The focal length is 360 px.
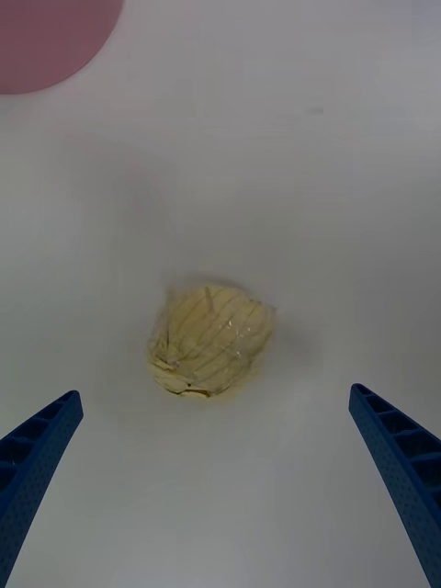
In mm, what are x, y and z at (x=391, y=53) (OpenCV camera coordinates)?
(108, -152, 225)

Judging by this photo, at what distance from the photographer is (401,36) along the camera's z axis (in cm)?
22.5

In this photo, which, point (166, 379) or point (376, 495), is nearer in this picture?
point (166, 379)

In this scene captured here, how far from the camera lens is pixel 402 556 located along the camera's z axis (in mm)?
227

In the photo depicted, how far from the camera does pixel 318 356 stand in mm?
228

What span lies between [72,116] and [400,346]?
0.842 ft

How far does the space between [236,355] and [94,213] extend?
13.5 centimetres

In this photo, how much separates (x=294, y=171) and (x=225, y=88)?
2.72 inches

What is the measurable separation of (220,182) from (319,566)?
0.254 meters

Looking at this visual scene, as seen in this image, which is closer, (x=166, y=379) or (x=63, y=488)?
(x=166, y=379)

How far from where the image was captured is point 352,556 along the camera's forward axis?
8.99 inches

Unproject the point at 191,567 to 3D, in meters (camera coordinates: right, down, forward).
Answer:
(-0.018, 0.176, 0.232)

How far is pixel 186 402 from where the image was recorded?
0.231 metres

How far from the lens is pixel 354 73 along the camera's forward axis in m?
0.226

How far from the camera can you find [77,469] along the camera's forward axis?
0.771 feet

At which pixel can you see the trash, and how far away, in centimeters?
[211, 340], 17.2 centimeters

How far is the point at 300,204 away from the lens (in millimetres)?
228
